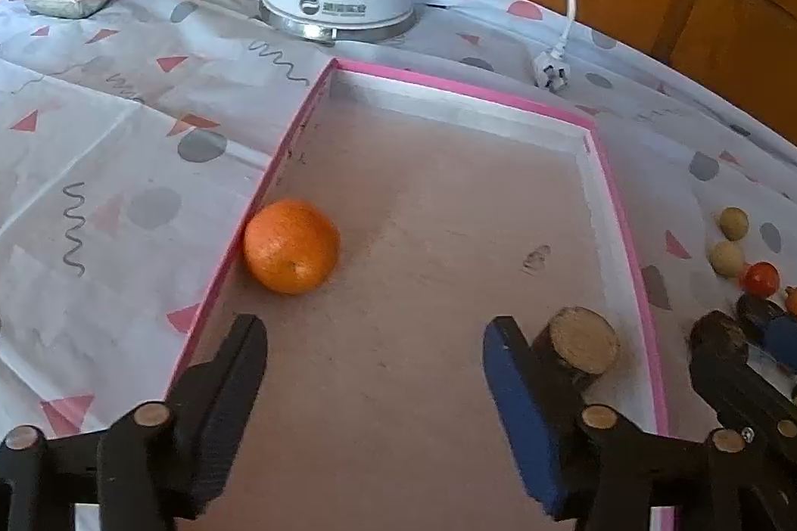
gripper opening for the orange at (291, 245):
0.040 metres
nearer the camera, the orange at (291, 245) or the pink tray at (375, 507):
the pink tray
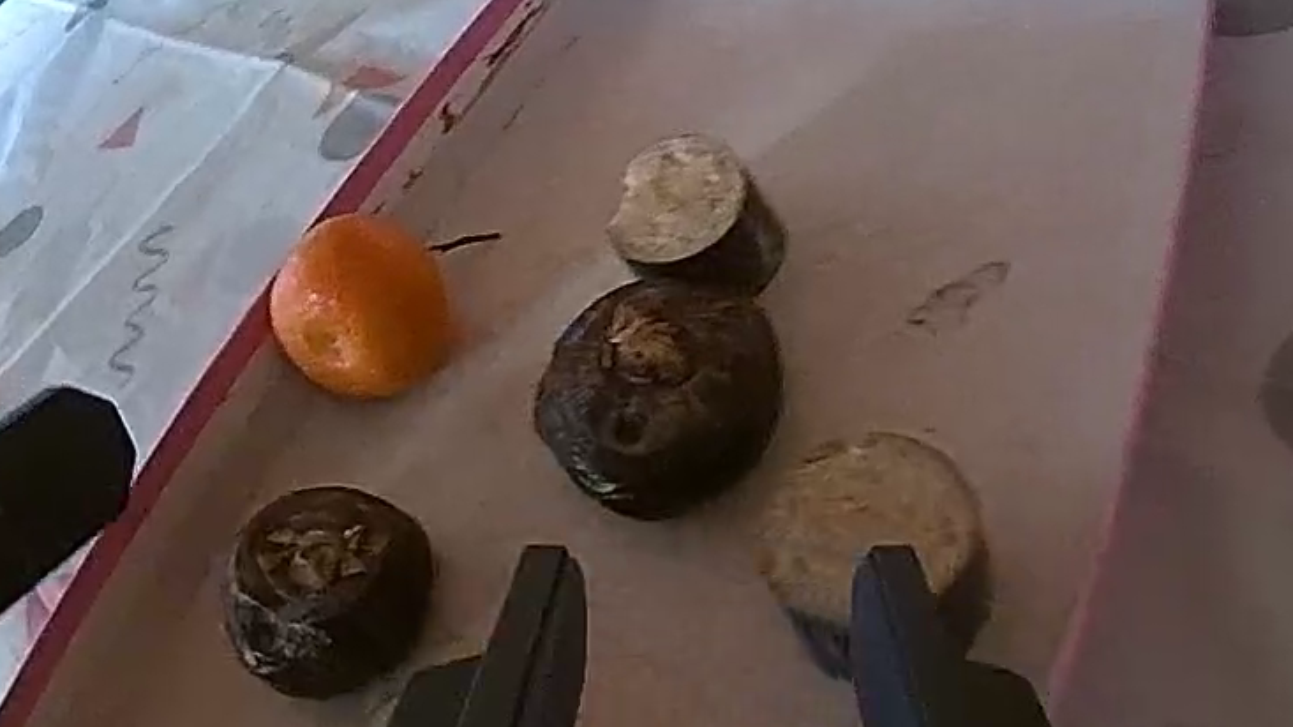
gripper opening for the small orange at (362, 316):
0.041 metres
